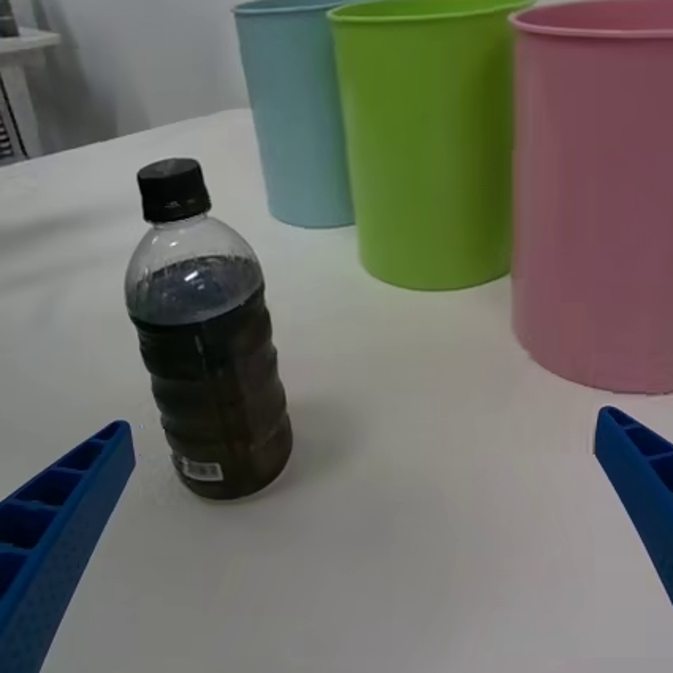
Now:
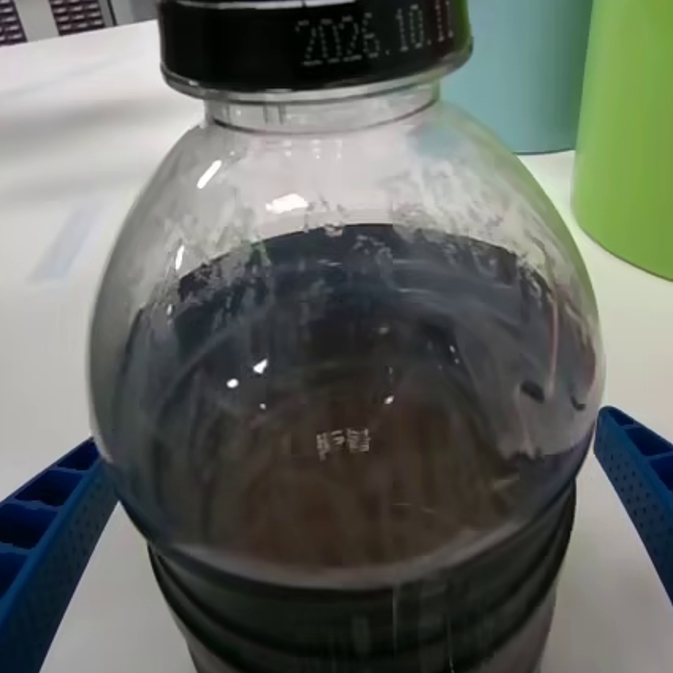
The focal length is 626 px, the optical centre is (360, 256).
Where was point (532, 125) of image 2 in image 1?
[339, 209]
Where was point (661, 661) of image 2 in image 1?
[354, 429]
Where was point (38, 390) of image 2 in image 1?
[52, 379]
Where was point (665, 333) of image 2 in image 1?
[392, 312]
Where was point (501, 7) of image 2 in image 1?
[307, 142]
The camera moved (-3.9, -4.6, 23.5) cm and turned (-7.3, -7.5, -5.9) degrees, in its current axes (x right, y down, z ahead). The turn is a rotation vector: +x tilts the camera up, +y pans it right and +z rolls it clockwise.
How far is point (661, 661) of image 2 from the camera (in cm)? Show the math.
In image 1: (354, 429)
Lens distortion: too large to triangulate
Depth by eye ≈ 15.8 cm
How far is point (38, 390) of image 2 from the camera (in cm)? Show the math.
In image 1: (52, 379)
Lens distortion: small
Without the rotation = (52, 379) rotated by (7.3, 7.5, 5.9) degrees = (145, 268)
Disparity in y = 268 - 390 = -122 px
Pixels from centre = 268 - 256 = 12 px
Depth = (focal length × move down - pixels from centre × move ahead) / disparity = (626 × (-4.6) - 12 × 23.5) / (-122) = (-2879.6 - 282) / (-122) = -3161.6 / (-122) = 25.9 cm
